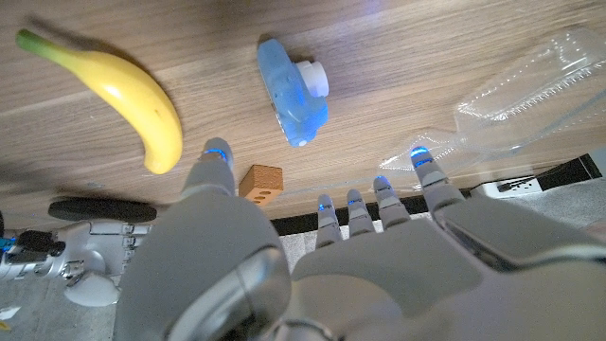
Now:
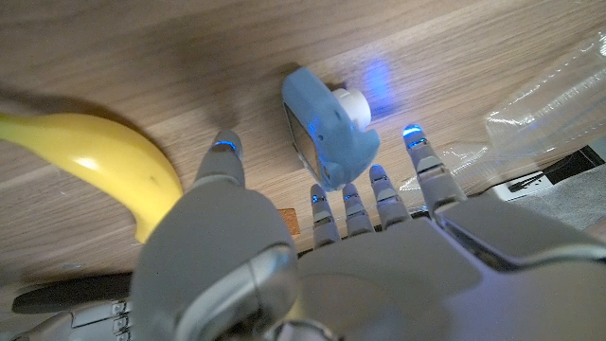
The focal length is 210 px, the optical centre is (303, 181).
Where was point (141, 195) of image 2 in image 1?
[148, 123]
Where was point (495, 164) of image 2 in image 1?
[479, 159]
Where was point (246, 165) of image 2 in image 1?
[235, 118]
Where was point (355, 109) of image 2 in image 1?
[313, 80]
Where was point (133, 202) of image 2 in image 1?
[142, 128]
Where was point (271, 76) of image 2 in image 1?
[250, 42]
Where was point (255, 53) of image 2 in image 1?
[236, 23]
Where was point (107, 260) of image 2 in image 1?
[122, 185]
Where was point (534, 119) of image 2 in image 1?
[507, 117]
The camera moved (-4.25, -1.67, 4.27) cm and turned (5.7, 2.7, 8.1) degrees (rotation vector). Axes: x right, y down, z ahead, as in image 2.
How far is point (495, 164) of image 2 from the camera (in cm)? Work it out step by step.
Match in image 1: (479, 159)
Lens distortion: small
Without the rotation = (479, 159) rotated by (-5.7, -2.7, -8.1) degrees = (458, 158)
Shift in x = 458 - 495 = -37 px
Pixels from centre = 458 - 303 = 155 px
Depth = (focal length * move right - pixels from centre * move ahead) / shift = (210 * (-4.25) - 155 * 4.27) / (-37) = (-892.5 - 661.85) / (-37) = -1554.35 / (-37) = 42.0 cm
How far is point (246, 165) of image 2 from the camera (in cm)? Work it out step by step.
Match in image 1: (235, 118)
Lens distortion: small
Without the rotation = (235, 118) rotated by (-5.7, -2.7, -8.1) degrees = (219, 150)
Shift in x = 219 - 246 = -27 px
Pixels from centre = 219 - 303 = -84 px
Depth = (focal length * move right - pixels from centre * move ahead) / shift = (210 * (-4.25) - (-84) * 4.27) / (-27) = (-892.5 - (-358.68)) / (-27) = -533.82 / (-27) = 19.8 cm
